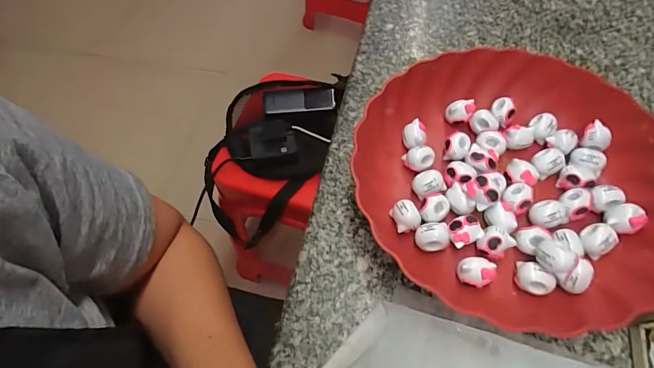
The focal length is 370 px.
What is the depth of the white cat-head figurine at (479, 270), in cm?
27.3
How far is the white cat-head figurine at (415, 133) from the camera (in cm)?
33.7
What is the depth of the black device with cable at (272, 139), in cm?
62.8
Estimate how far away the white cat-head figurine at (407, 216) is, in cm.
29.8
